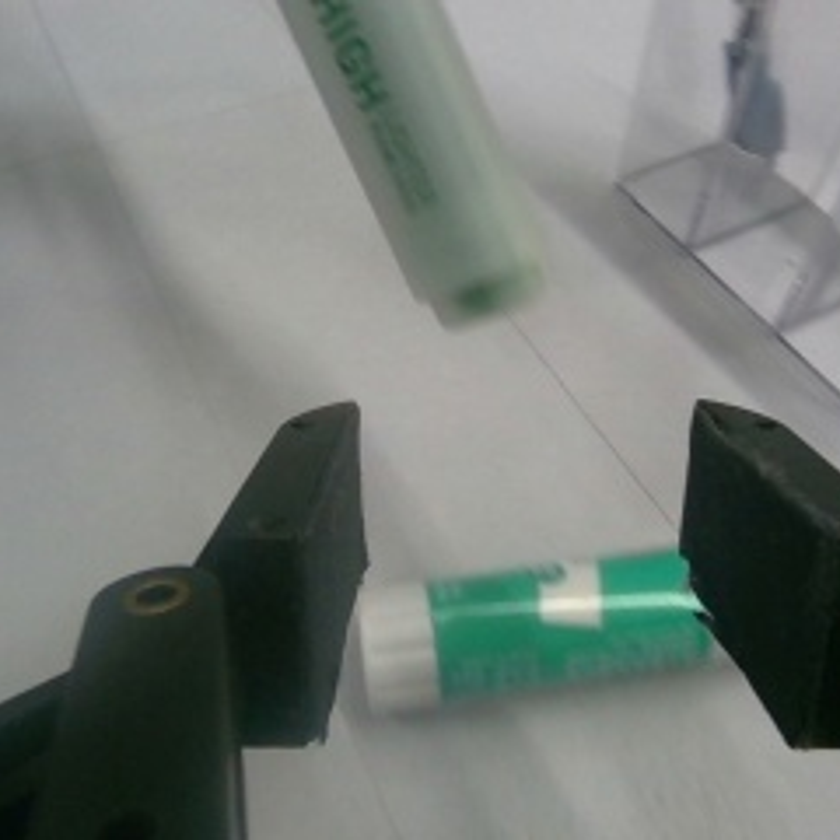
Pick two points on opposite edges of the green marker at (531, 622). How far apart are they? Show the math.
Real size: about 2.2 cm
Opposite edges: (524, 572), (540, 682)
Apparent size = sqrt((540 - 524)^2 + (682 - 572)^2) = 111 px
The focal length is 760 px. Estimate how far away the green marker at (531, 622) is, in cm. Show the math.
Distance from the camera = focal length * real size / apparent size = 760 * 2.2 / 111 = 15.1 cm
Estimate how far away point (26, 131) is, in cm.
28.4
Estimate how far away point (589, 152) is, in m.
0.28
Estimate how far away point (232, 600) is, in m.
0.07
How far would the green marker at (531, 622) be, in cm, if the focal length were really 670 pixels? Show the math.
Distance from the camera = focal length * real size / apparent size = 670 * 2.2 / 111 = 13.3 cm
